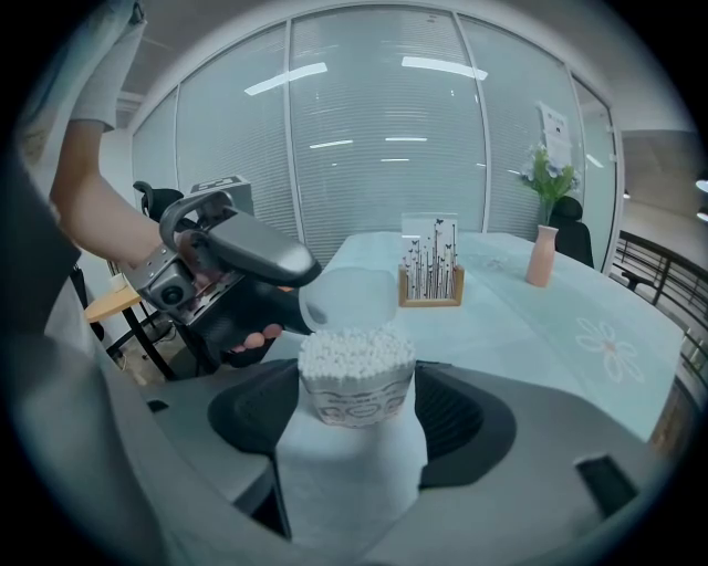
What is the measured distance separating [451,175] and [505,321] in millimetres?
893

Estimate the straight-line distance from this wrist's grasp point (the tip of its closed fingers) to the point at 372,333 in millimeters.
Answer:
25

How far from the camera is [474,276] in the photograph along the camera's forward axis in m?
0.34

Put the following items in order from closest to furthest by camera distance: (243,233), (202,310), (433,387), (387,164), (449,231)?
1. (433,387)
2. (243,233)
3. (202,310)
4. (449,231)
5. (387,164)

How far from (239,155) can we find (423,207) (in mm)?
1167

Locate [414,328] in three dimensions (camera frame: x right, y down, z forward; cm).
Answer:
(8.1, 6.8, 21.2)

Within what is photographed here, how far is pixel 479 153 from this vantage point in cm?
66.4

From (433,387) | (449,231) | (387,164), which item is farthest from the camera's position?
(387,164)

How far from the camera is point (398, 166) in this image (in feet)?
2.51

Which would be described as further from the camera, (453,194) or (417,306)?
(453,194)

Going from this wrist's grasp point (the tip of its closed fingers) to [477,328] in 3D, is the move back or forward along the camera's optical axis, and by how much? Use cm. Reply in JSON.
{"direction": "forward", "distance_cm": 8.6}

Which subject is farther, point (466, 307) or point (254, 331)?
point (466, 307)

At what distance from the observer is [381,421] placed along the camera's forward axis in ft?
0.36

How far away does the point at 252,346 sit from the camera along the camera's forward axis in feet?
0.40

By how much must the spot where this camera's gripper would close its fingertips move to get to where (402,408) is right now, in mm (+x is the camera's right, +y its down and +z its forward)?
(48, 57, 11)

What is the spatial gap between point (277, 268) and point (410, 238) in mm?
213

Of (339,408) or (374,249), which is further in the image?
(374,249)

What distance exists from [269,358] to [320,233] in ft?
2.83

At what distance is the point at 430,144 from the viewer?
0.69m

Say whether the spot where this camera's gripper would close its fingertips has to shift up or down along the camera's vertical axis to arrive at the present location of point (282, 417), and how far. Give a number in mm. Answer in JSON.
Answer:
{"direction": "down", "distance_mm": 19}

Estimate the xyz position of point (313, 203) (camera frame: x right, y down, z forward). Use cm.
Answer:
(-23.2, -42.8, 88.7)

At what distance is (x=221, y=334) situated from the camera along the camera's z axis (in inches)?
4.48

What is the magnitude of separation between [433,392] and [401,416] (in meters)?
0.08

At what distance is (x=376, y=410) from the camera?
0.10m

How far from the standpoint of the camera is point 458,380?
57mm

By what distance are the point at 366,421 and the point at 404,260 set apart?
0.21 metres

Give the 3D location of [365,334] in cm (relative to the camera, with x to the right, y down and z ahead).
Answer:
(0.8, 3.8, 10.9)
